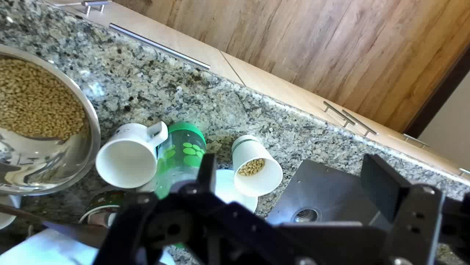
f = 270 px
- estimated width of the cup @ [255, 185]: 120 mm.
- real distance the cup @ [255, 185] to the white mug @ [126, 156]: 251 mm.
